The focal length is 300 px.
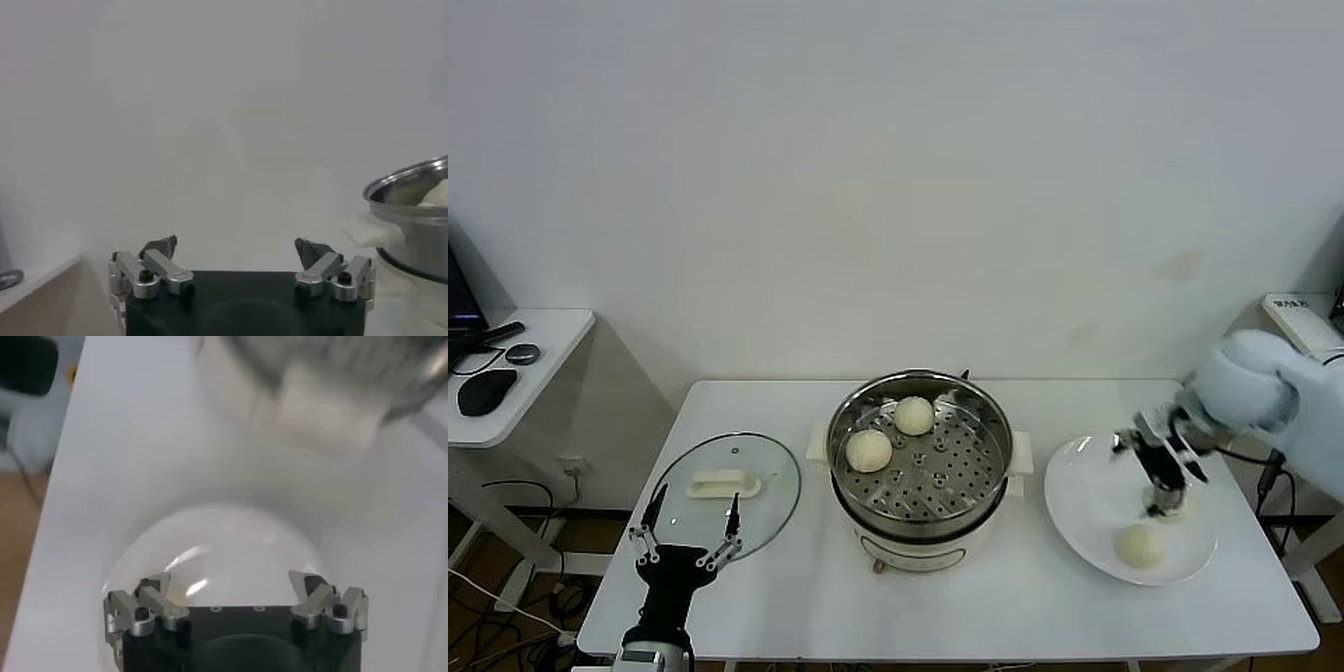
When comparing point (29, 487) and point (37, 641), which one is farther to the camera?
point (29, 487)

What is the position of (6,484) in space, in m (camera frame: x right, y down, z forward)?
(-0.730, -0.066, 0.994)

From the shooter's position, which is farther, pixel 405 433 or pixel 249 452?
pixel 405 433

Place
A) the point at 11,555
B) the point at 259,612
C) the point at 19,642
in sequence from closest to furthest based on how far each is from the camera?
the point at 259,612
the point at 19,642
the point at 11,555

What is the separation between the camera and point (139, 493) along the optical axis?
0.382m

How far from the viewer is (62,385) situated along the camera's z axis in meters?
0.846

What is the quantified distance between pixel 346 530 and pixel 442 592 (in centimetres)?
18.7

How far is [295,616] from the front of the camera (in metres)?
0.154

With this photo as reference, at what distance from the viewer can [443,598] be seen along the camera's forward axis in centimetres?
46.6

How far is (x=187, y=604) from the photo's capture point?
39.0 centimetres

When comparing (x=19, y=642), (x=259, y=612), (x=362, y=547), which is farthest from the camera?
(x=362, y=547)

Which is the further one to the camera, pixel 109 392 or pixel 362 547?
pixel 362 547

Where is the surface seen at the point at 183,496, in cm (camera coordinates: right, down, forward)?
(-5.4, -1.0, 39.3)

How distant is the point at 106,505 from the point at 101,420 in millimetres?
106

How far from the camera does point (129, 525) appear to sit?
14.96 inches

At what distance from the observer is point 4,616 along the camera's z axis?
993mm

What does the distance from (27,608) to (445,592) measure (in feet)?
1.929

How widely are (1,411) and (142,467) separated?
0.716 metres

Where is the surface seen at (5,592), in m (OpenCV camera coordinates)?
(-0.737, 0.300, 0.994)

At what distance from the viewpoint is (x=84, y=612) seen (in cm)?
36.9

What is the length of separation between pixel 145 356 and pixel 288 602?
0.376 metres

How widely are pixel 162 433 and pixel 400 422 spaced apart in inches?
13.76

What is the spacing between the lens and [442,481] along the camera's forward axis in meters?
0.468
